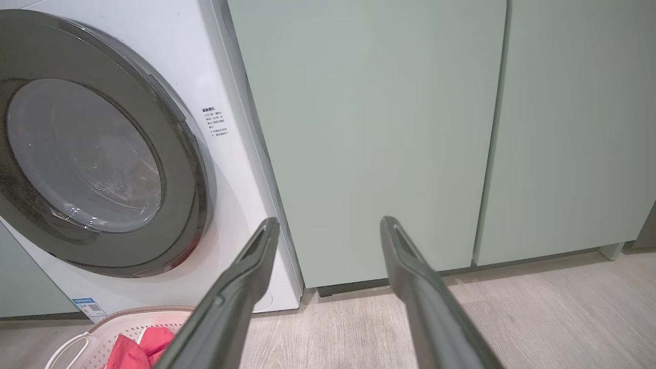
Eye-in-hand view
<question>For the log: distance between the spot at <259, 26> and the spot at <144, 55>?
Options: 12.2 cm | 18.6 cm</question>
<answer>18.6 cm</answer>
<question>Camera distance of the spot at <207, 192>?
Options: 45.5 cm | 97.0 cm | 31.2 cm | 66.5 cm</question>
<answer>45.5 cm</answer>
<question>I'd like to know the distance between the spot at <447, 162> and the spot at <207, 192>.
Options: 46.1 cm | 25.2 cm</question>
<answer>46.1 cm</answer>
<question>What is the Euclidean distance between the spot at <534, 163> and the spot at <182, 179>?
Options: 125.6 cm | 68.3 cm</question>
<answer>68.3 cm</answer>
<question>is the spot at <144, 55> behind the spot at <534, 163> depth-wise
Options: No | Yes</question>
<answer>No</answer>
